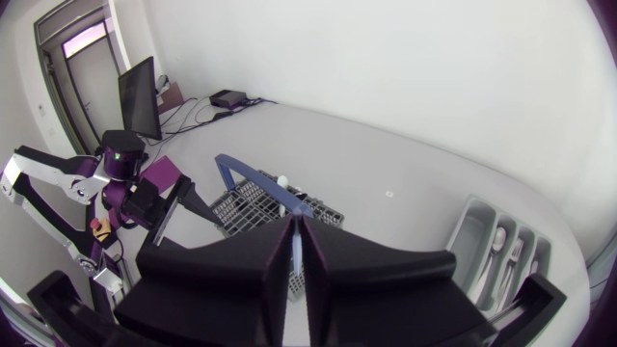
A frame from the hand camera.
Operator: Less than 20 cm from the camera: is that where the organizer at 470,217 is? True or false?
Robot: False.
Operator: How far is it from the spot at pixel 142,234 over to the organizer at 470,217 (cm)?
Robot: ~87.6 cm.
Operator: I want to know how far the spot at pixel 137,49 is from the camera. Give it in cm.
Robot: ~179.8 cm.
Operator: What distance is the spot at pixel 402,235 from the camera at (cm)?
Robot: ~40.9 cm.
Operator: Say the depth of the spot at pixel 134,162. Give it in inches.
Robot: ~10.0 in.
